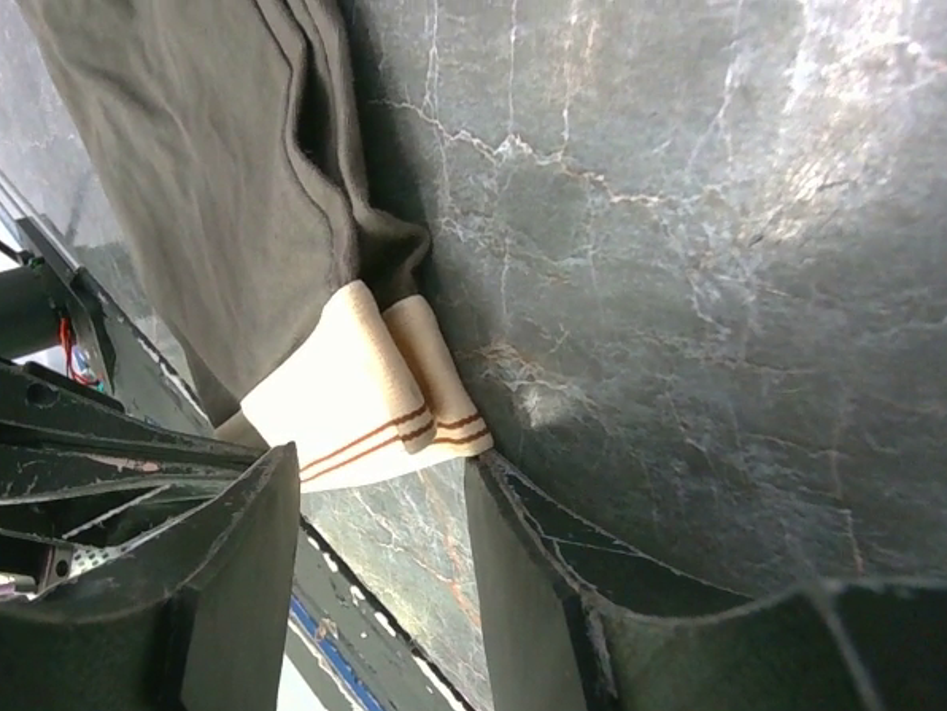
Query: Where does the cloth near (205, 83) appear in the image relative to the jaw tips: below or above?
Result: Above
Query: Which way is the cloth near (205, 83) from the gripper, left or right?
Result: Left
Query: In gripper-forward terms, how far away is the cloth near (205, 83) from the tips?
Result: 84 millimeters
